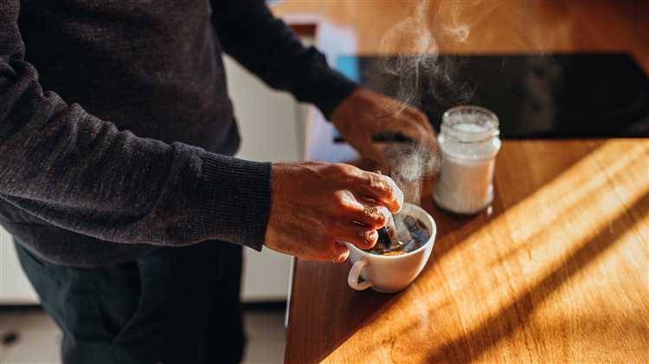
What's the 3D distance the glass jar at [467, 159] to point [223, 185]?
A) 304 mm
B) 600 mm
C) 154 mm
A
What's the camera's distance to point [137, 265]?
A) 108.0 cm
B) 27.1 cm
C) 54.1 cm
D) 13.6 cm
A
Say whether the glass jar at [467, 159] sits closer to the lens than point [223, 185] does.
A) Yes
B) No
B
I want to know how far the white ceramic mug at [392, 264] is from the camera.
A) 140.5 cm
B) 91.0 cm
B
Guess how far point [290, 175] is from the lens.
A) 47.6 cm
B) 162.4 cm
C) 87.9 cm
C
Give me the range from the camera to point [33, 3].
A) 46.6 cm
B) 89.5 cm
B
